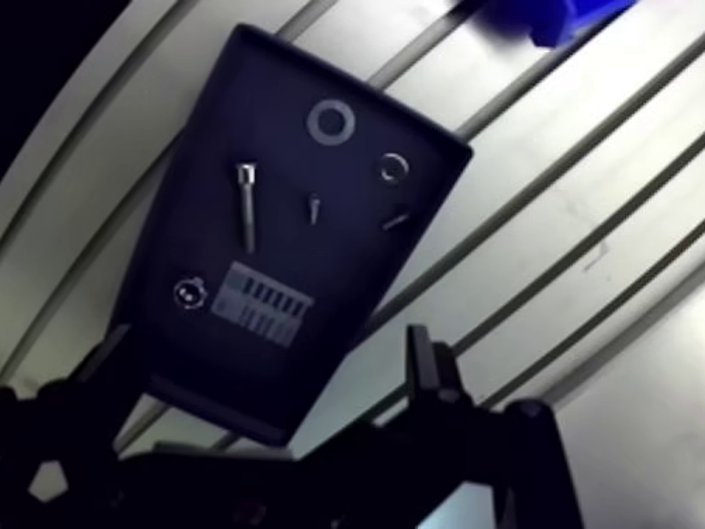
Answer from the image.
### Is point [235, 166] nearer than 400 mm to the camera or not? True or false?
true

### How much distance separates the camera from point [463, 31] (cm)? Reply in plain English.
The range from the camera to point [463, 31] is 25.1 cm.

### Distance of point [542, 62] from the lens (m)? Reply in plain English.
Point [542, 62] sits 0.262 m from the camera.

